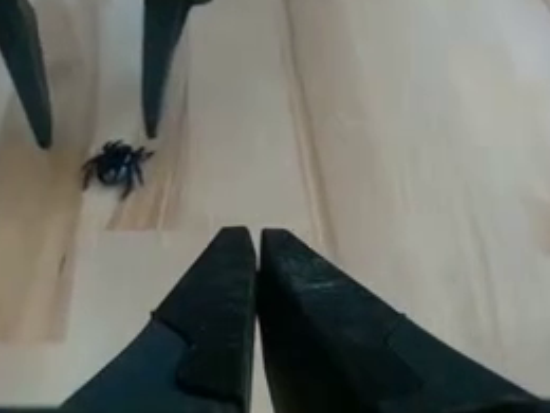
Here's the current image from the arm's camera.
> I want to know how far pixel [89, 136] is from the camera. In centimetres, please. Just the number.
30.2
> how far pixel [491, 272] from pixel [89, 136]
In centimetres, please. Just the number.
17.5
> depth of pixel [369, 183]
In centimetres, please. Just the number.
29.5
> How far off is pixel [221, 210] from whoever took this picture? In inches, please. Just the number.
11.0
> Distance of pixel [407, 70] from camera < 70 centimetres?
Yes
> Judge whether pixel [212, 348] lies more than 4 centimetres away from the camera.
Yes
